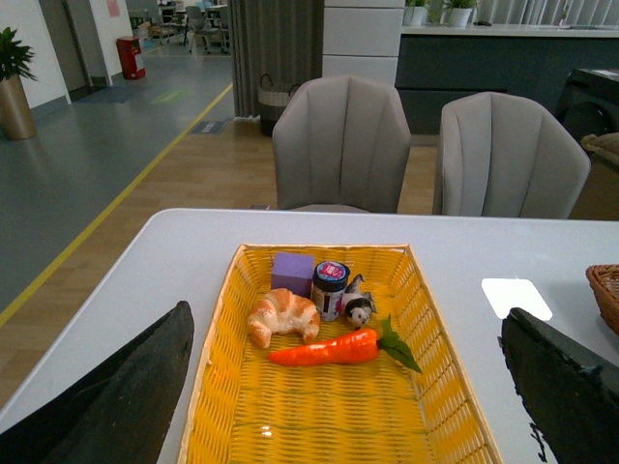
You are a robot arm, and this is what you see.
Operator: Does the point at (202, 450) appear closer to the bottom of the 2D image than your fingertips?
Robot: Yes.
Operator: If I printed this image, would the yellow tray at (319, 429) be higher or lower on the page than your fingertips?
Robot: Lower.
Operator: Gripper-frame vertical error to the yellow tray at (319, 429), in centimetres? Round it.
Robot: Down: 32 cm.
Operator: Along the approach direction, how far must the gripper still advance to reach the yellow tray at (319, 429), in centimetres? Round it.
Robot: 18 cm.
